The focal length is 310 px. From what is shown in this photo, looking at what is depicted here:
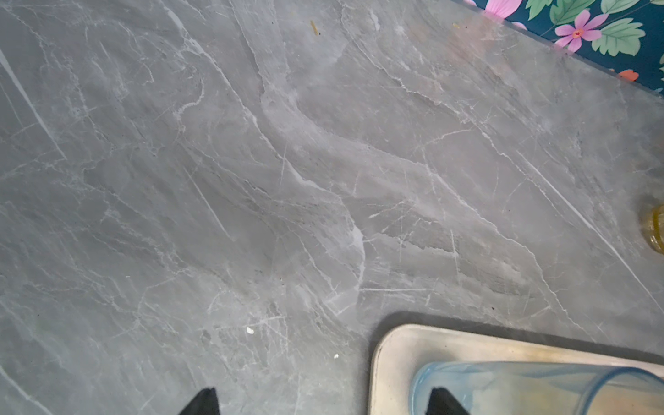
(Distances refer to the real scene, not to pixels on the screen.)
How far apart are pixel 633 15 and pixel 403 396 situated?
550mm

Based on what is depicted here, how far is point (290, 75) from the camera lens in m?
0.304

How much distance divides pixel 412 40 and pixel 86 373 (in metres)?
0.414

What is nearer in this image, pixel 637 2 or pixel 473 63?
pixel 473 63

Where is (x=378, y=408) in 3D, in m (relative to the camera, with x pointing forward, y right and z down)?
(0.231, 0.036, 0.147)

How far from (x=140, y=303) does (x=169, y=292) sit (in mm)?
19

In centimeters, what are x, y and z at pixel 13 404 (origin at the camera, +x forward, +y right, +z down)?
(17.4, -19.1, 11.1)

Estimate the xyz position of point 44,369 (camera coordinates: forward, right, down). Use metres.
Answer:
(0.183, -0.180, 0.095)

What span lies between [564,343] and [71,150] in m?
0.464

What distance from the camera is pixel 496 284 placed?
0.302m

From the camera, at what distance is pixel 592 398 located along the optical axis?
0.122 meters

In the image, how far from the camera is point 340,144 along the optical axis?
0.976 ft

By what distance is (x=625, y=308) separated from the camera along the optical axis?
0.344 meters

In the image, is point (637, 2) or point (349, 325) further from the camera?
point (637, 2)

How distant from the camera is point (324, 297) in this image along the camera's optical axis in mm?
248

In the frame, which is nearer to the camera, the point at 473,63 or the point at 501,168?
the point at 501,168

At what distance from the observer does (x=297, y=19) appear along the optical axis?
32.6 centimetres

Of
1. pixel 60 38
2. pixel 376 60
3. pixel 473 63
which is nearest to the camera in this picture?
pixel 60 38

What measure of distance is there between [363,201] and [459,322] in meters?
0.136

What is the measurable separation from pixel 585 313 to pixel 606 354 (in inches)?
1.70

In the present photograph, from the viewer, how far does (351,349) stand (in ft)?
0.794

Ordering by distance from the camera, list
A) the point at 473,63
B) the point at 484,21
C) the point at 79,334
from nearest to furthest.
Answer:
the point at 79,334 < the point at 473,63 < the point at 484,21

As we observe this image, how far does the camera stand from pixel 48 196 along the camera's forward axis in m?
0.213
